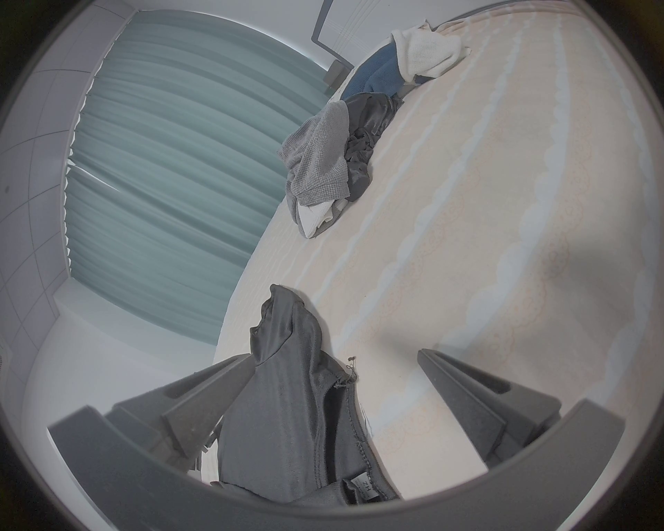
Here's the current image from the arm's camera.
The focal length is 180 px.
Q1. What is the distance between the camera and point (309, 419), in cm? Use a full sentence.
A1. Along the camera's viewing axis, point (309, 419) is 13.3 cm out.

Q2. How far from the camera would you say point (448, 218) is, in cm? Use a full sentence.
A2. The distance from the camera to point (448, 218) is 11.9 cm.

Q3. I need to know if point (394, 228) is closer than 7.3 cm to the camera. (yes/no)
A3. No.

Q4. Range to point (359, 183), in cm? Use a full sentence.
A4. The distance between the lens and point (359, 183) is 23.9 cm.

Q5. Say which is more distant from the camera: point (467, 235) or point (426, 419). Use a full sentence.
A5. Between point (426, 419) and point (467, 235), the one that lies farther from the camera is point (467, 235).

